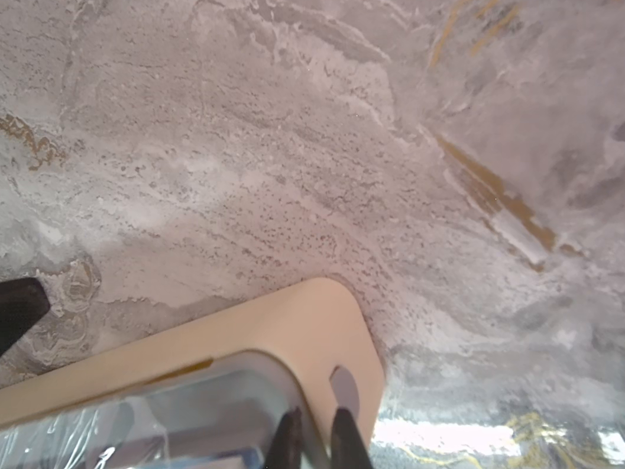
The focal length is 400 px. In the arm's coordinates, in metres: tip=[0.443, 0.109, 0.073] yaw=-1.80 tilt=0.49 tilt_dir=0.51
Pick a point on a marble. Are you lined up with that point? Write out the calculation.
Marble: pixel (502, 91)
Going straight down, the gripper lands at: (341, 383)
Offset right in the picture ≈ 0.042 m
Offset up in the picture ≈ 0.081 m
Picture right, in the arm's axes = (cos(yaw), sin(yaw)) = (cos(-1.80), sin(-1.80)) = (-0.227, -0.974)
Picture up, in the arm's axes = (-sin(yaw), cos(yaw)) = (0.974, -0.227)
Move = offset right * picture right + offset up * picture up = 0.042 * (-0.227, -0.974) + 0.081 * (0.974, -0.227) = (0.069, -0.059) m
Goal = tip + move = (0.443, 0.109) + (0.069, -0.059) = (0.512, 0.050) m
Distance to move = sqrt(0.069^2 + (-0.059)^2) = 0.091 m
Lined up (within 0.02 m)? 0.091 >= 0.02, so no
